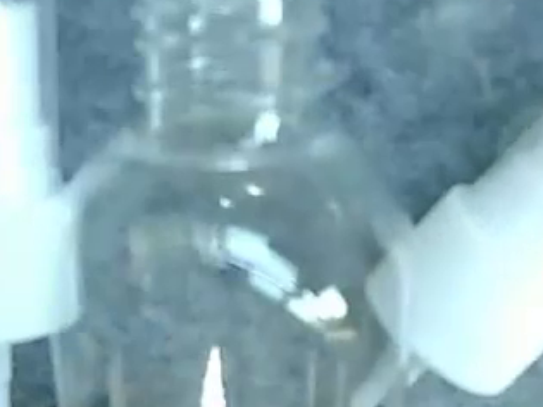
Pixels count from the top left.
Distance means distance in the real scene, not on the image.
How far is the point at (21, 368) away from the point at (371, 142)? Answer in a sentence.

distance from the point at (21, 368) to the point at (371, 142) is roughly 60 mm

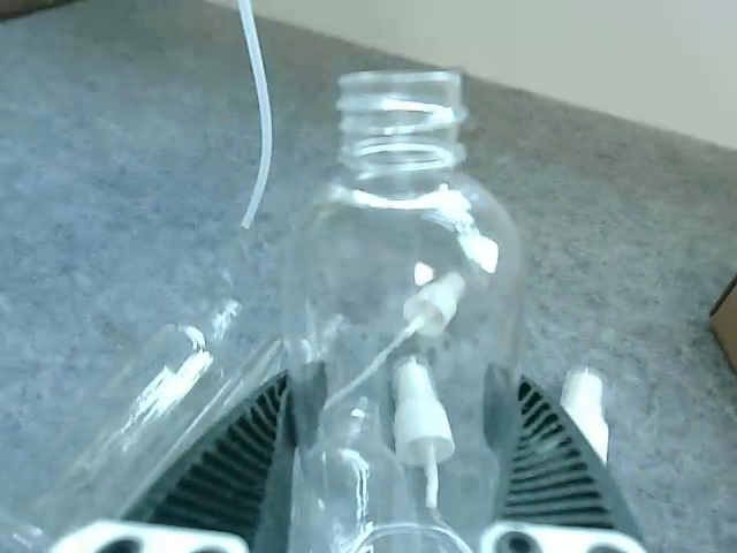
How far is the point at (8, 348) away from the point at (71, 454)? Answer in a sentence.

distance from the point at (8, 348) to the point at (71, 454) is roughly 73 mm

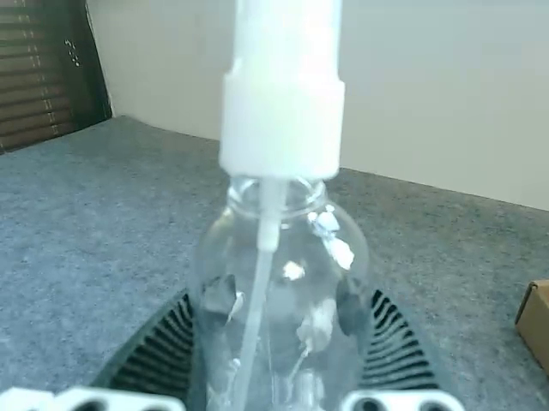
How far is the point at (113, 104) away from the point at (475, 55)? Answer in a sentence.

distance from the point at (113, 104) to the point at (475, 55) is roughly 594 mm

